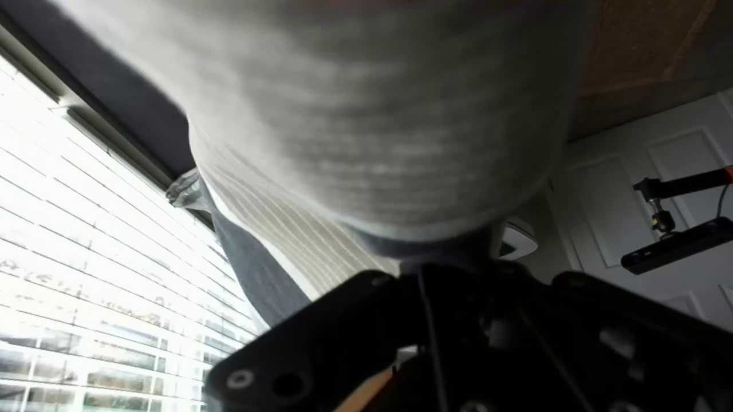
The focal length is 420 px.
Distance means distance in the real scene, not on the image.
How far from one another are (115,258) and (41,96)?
31.6 centimetres

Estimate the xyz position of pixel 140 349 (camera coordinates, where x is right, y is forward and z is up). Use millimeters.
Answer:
(-472, 864, -290)

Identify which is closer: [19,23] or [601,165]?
[19,23]

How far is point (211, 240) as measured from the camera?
3.917 ft

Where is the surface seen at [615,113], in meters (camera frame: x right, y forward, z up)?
(1.229, 2.101, 0.475)

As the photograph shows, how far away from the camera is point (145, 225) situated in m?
0.931

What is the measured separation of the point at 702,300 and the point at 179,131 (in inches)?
91.14

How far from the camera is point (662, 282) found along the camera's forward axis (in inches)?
80.95

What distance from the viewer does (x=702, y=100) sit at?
2.108 m

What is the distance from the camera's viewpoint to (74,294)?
2.386ft

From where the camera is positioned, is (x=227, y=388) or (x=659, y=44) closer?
(x=227, y=388)

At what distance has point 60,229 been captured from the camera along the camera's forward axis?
2.349 ft

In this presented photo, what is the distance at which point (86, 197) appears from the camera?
2.573 feet

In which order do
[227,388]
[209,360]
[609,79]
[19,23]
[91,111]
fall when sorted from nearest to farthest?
[227,388] → [19,23] → [91,111] → [209,360] → [609,79]

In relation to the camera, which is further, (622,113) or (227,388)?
(622,113)

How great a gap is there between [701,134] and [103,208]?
8.317ft

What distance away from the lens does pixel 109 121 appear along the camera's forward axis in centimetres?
77.7

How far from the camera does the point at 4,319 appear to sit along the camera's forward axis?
60.7cm

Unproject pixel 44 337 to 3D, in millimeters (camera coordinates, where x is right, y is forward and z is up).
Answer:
(-512, 662, -203)

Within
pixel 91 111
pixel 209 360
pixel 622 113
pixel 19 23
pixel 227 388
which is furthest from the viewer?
pixel 622 113

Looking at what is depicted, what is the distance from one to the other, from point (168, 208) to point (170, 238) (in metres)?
0.075

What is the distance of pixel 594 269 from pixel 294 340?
8.032 ft

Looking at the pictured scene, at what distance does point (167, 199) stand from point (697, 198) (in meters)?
2.333
